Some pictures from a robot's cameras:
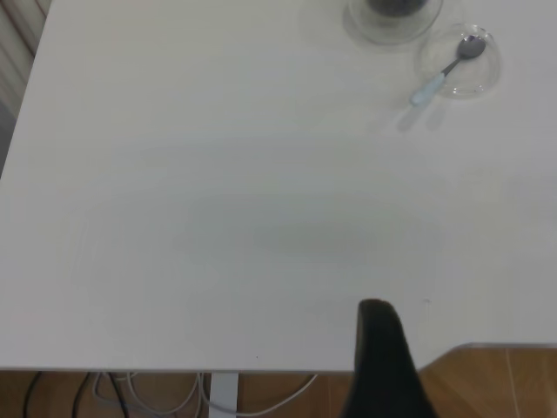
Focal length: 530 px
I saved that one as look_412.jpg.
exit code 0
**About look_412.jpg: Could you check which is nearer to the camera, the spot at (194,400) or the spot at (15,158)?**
spot at (15,158)

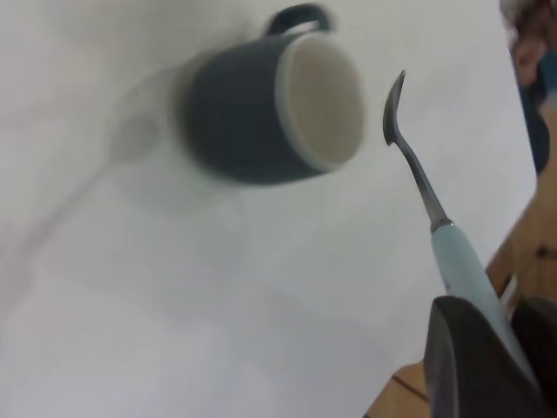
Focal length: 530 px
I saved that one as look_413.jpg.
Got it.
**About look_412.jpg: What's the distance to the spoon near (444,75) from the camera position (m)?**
0.572

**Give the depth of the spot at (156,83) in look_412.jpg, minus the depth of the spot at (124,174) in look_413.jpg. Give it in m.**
0.274

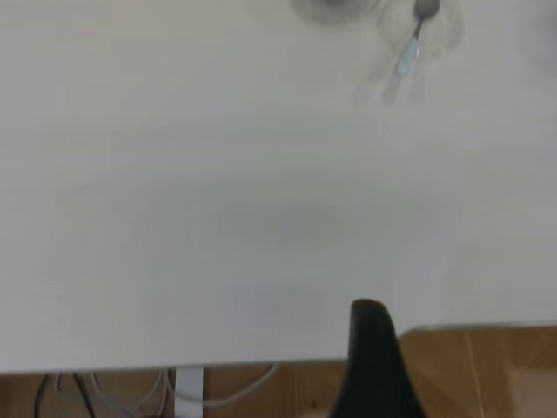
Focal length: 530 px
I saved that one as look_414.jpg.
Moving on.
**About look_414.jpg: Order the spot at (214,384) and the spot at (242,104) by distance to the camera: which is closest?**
spot at (242,104)

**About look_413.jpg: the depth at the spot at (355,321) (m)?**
0.487

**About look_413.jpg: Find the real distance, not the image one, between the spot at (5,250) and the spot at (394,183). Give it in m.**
0.371

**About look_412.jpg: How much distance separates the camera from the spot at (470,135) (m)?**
0.545

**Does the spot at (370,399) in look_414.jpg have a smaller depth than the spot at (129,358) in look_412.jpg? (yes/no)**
Yes

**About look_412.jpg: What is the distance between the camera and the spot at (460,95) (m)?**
0.564

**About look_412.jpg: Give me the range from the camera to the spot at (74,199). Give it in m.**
0.544

